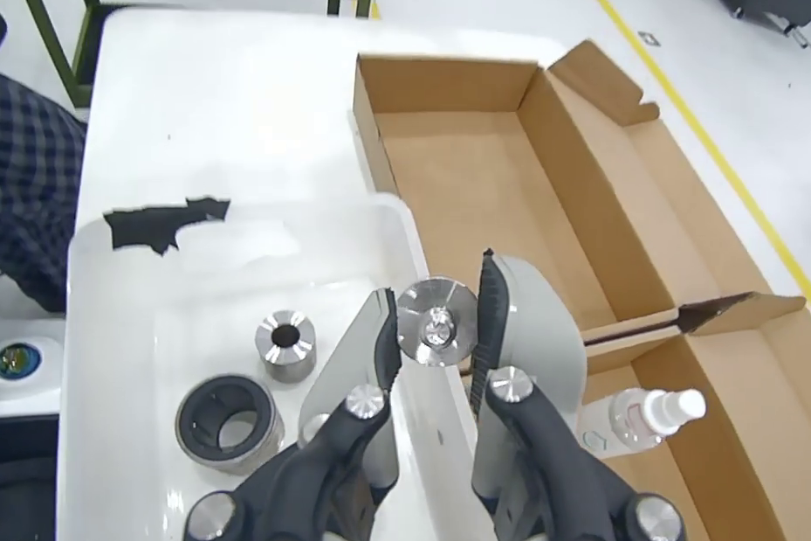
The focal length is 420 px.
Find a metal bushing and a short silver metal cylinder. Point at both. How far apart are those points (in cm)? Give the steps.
Metal bushing: at (225, 402), depth ≈ 25.5 cm
Short silver metal cylinder: at (283, 337), depth ≈ 28.1 cm
Gap in the image plane ≈ 4.5 cm
Depth gap = 28.1 - 25.5 = 2.6 cm
Total distance = √(gap in the image plane² + depth gap²) = √(4.5² + 2.6²) = 5.2 cm
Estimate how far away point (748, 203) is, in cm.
160.3
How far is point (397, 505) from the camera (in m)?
0.291
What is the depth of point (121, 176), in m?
0.349
